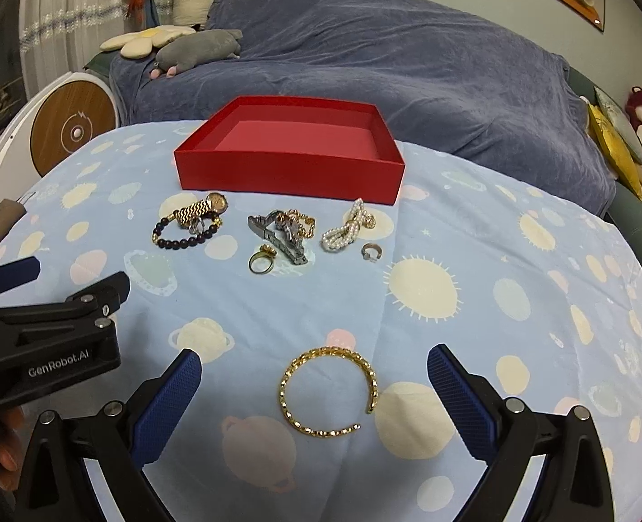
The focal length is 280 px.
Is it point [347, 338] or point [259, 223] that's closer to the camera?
point [347, 338]
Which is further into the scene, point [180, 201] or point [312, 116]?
point [312, 116]
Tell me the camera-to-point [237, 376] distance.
about 15 cm
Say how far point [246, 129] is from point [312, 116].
about 11 cm
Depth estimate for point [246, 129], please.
about 42 cm
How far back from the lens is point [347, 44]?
about 95 cm
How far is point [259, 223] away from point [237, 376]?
about 13 cm
